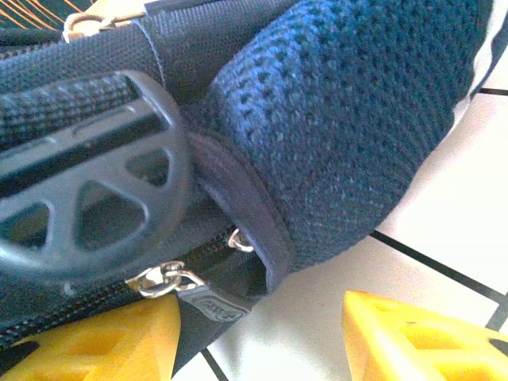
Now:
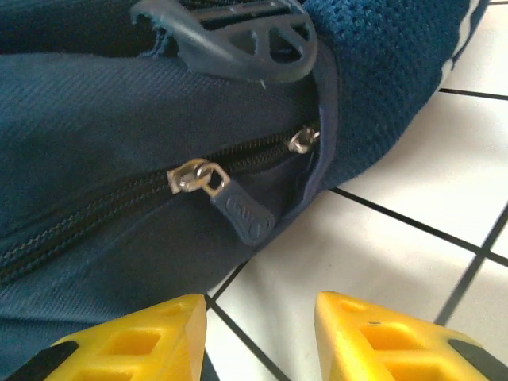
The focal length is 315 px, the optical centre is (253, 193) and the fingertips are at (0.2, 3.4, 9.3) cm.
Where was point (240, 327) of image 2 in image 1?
[225, 370]
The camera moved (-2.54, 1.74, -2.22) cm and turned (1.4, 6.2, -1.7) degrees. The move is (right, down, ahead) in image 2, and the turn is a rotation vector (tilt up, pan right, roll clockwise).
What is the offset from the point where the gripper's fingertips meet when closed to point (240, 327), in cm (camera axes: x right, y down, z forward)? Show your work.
In image 1: (225, 370)
Lens distortion: small
Corrected for the turn = (225, 370) rotated by (-1.4, -6.2, 1.7) degrees = (184, 382)
Disparity in x = 184 - 240 = -56 px
Pixels from centre = 184 - 253 = -69 px
Depth = (focal length × move right - pixels from centre × move ahead) / disparity = (315 × (-2.54) - (-69) × (-2.22)) / (-56) = (-800.1 - 153.18) / (-56) = -953.28 / (-56) = 17.0 cm
Right of the camera = (x - centre x) × depth / focal length = (240 - 253) × 17.0 / 315 = -0.7 cm
Down from the camera = (y - centre y) × depth / focal length = (327 - 193) × 17.0 / 315 = 7.2 cm
From the fingertips = (right, down, depth) - fingertips = (-0.7, 7.2, 17.0) - (0.2, 3.4, 9.3) = (-0.9, 3.8, 7.7) cm
Would the fingertips close on that exact spot? no
